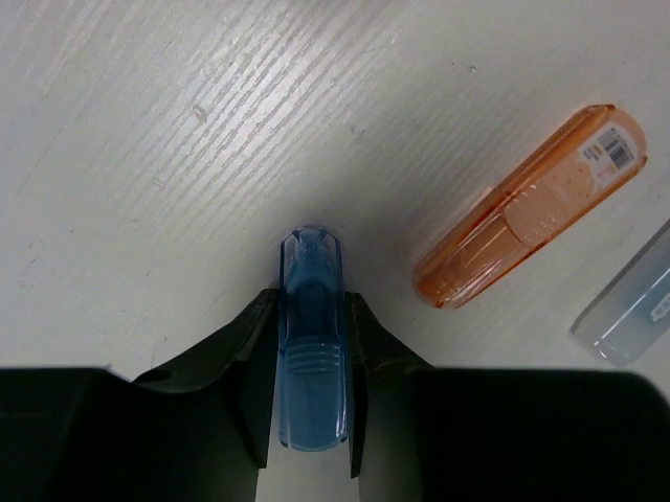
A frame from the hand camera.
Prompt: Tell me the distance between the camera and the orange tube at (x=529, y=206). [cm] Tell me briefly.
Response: It's roughly 13.1 cm from the lens.

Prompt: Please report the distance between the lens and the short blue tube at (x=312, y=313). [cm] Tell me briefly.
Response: 13.7 cm from the camera.

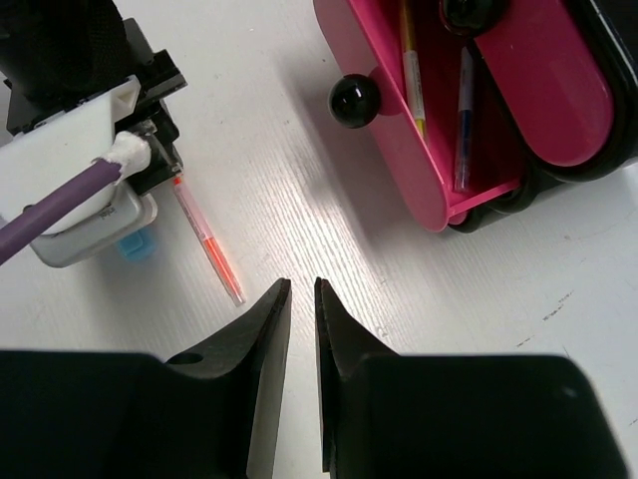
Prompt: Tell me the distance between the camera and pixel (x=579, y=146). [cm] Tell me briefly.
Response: It's roughly 17.3 cm from the lens.

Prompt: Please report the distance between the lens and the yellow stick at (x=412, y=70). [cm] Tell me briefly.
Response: 25.0 cm from the camera.

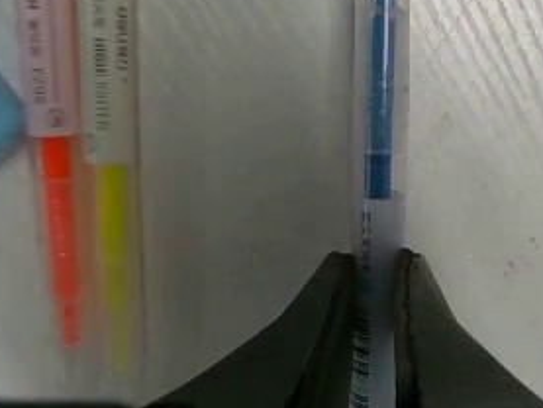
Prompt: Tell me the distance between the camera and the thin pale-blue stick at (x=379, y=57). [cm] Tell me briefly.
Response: It's roughly 14.9 cm from the lens.

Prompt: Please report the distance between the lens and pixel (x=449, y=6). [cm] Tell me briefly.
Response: 14.9 cm from the camera.

